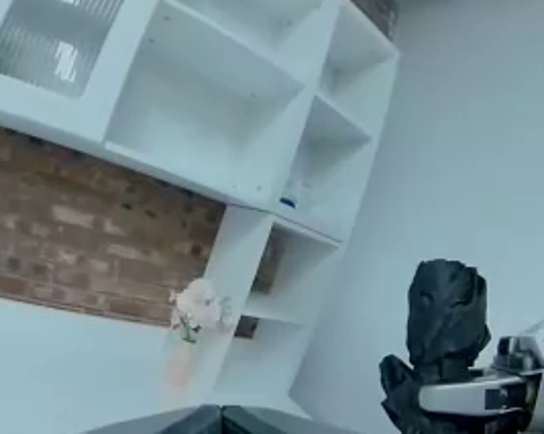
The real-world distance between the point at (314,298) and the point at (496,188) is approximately 66.5 centimetres.
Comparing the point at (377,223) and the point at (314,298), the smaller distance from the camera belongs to the point at (314,298).
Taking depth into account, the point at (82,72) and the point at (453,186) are 109.0 centimetres apart.
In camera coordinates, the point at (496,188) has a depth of 89.6 centimetres.
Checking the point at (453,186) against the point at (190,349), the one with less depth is the point at (190,349).
